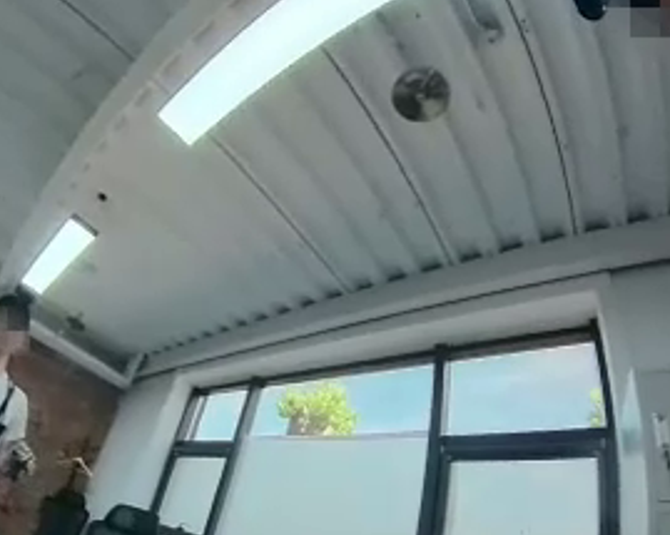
The spot at pixel (524, 493) or the spot at pixel (90, 503), which one's closer? Tell me briefly.
Closer: the spot at pixel (524, 493)

Which object, the spot at pixel (526, 491) or the spot at pixel (46, 262), has more distance to the camera? Tell me briefly.
I'd go with the spot at pixel (46, 262).

Let me know the depth of the spot at pixel (454, 125). Tell me briefly.
Maybe 1.78 m.

Compute the depth of the spot at pixel (247, 498) in camera coordinates. Tell me briefly.
The depth is 2.29 m.

distance from camera to the spot at pixel (516, 439)? Tell me briefly.
Depth: 1.75 m.

Find the real distance, not the image one, between the spot at pixel (526, 491) and the spot at pixel (516, 439). Tell me briefly.
Roughly 0.27 m.

Estimate the real-world distance between the spot at pixel (454, 125) and the spot at pixel (46, 262). Tell me briefly.
Around 2.63 m.

Tell me how far it is between the spot at pixel (524, 493) and the spot at pixel (247, 498). Tell me briefly.
Just about 1.85 m.

